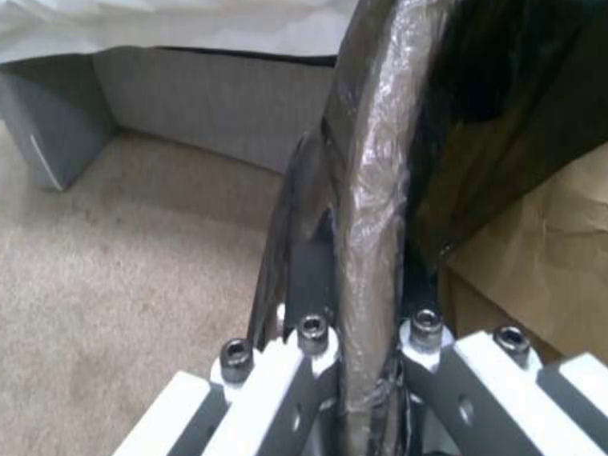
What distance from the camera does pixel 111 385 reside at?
1.457 feet

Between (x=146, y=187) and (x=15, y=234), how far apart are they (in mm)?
189

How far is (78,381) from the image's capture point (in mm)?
449

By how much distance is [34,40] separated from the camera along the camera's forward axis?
1.576 feet

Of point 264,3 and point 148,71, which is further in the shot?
point 148,71

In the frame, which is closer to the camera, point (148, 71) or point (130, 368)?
point (130, 368)

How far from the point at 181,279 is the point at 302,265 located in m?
0.435

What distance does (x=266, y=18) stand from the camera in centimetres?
34.7

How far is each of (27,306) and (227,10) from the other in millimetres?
396

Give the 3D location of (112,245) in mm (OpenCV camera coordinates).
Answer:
(-272, 19, 568)

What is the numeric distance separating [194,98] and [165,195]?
0.403 feet

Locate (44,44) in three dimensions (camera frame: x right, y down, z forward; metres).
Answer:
(-0.317, -0.169, 0.485)

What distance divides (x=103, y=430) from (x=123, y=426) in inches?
0.80

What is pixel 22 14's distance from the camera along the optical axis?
44.3 centimetres

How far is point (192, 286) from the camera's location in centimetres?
51.7

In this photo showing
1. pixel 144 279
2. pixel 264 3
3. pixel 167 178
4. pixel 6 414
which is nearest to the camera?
pixel 264 3

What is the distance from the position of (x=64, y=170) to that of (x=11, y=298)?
181 millimetres

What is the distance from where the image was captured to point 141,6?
0.381 meters

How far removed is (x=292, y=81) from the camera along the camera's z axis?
1.690 ft

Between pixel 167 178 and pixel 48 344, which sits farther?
pixel 167 178

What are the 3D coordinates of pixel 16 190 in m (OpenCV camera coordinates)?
(-0.468, -0.045, 0.649)

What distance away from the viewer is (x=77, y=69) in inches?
25.04

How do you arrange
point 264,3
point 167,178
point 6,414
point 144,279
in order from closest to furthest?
point 264,3 < point 6,414 < point 144,279 < point 167,178
